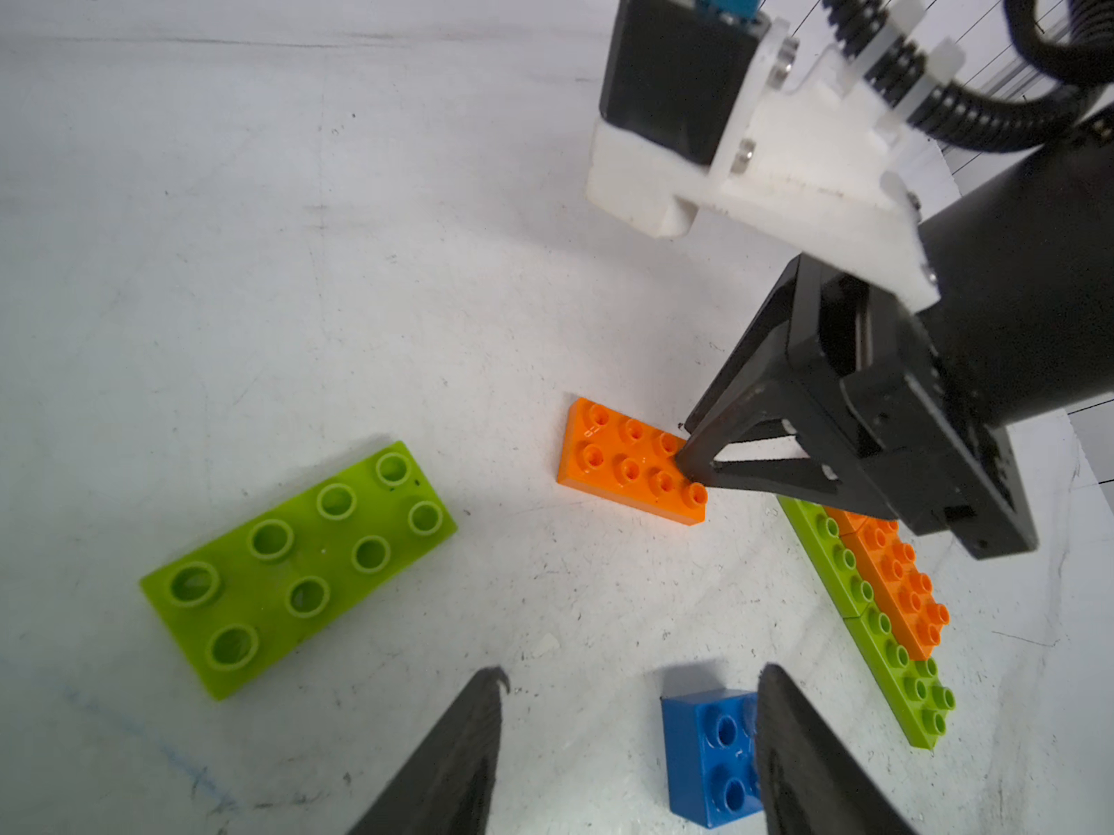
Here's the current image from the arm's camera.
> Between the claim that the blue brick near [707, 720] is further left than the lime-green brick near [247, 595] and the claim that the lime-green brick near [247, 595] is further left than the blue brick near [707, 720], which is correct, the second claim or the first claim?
the second claim
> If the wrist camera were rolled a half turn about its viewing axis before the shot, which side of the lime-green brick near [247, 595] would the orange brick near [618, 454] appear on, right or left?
left
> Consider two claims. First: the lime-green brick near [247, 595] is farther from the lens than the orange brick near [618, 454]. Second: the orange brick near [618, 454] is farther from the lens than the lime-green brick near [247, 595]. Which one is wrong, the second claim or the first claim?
the first claim
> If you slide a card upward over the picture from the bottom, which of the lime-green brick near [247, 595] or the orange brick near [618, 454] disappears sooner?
the lime-green brick
